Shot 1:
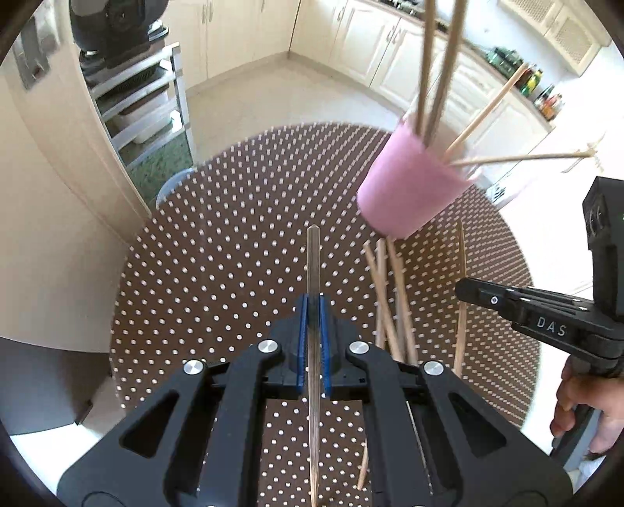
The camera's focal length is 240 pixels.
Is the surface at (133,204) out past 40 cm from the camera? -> Nope.
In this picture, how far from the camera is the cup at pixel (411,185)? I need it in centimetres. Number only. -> 18.0
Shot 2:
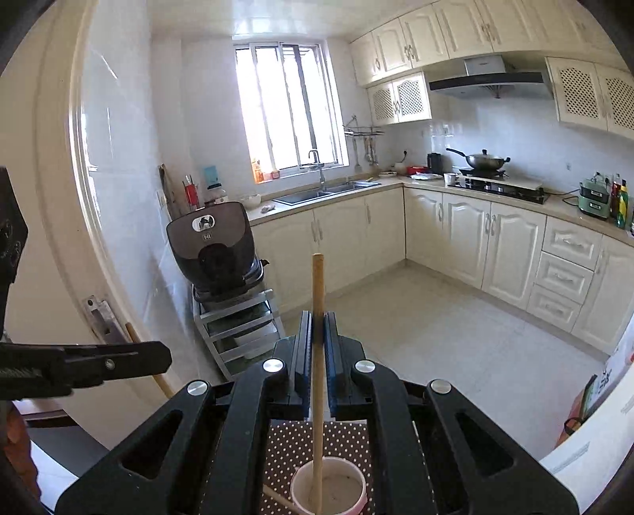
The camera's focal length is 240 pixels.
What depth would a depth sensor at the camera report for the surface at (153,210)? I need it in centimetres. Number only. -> 81.3
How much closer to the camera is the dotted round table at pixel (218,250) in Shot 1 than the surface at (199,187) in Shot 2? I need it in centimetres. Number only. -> 143.5
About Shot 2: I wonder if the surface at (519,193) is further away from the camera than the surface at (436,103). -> Nope.
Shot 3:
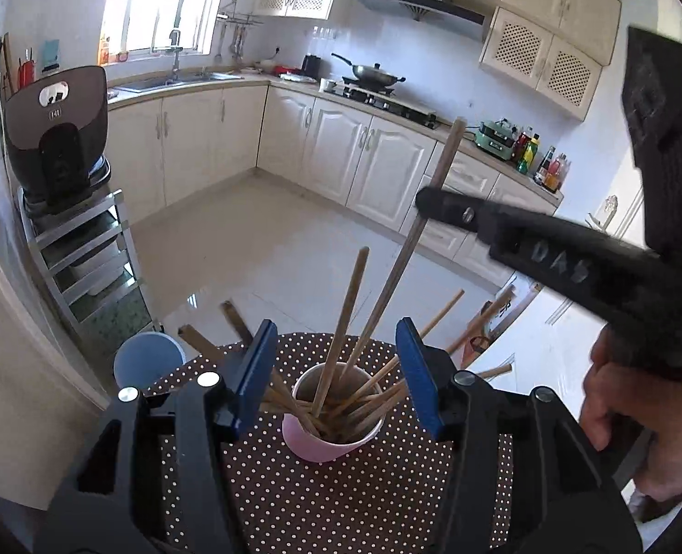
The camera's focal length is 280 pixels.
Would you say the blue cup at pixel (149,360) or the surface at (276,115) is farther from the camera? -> surface at (276,115)
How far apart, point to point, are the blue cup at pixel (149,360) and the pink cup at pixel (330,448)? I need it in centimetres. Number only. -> 84.6
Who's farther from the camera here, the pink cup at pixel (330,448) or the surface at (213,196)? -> surface at (213,196)
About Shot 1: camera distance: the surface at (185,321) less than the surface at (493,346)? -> Yep.
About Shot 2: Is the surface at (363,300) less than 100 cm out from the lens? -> Nope.
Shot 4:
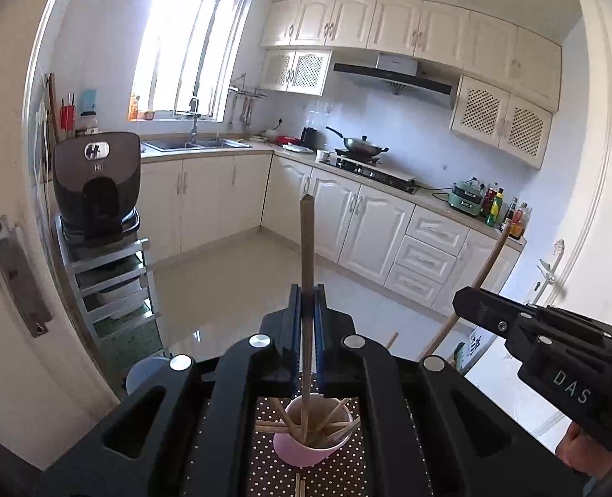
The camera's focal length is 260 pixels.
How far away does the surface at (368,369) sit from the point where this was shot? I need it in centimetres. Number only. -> 6.8
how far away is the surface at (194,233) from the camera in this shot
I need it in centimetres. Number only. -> 169.7
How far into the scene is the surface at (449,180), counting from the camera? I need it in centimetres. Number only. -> 182.2
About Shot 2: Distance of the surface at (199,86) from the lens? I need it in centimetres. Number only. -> 139.2
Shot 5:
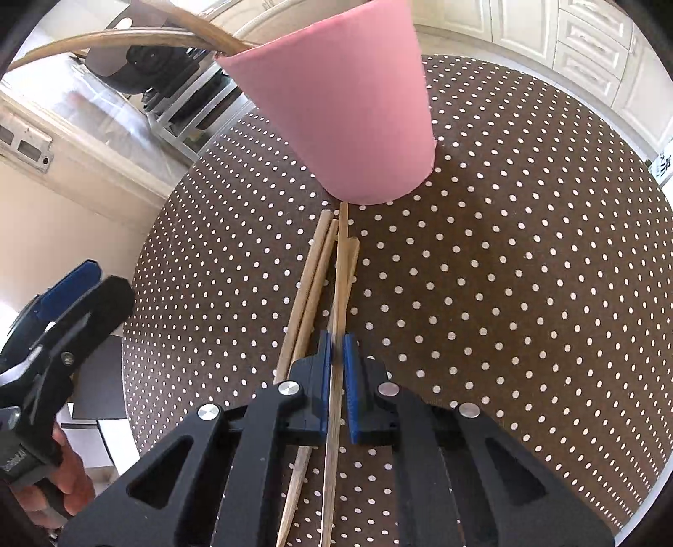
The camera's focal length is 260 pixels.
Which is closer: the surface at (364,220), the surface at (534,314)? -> surface at (534,314)
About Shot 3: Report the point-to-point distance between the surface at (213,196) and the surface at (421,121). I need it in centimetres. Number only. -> 144.8
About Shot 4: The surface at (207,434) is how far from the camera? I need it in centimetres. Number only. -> 4.4
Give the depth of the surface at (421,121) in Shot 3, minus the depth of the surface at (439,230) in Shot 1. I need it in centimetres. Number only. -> 123.6
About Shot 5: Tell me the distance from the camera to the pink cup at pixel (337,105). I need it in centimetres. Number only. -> 7.6
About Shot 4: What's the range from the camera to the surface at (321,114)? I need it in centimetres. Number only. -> 223.1
